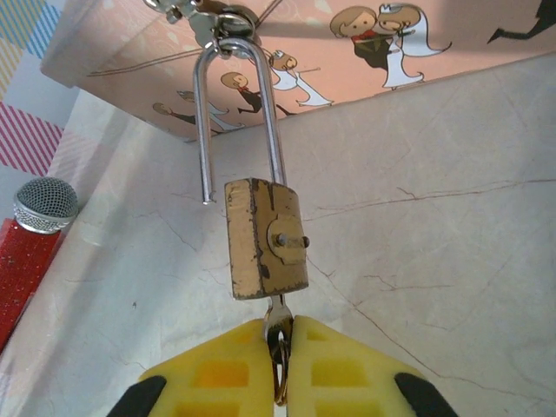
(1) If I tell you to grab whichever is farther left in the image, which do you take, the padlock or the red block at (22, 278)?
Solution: the red block
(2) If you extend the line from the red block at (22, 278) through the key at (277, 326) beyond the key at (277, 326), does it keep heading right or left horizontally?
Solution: right
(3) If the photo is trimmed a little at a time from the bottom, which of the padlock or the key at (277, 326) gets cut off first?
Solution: the key
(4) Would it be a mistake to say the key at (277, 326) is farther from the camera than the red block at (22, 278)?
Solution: yes
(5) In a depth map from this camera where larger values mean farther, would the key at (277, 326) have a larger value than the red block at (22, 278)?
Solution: no
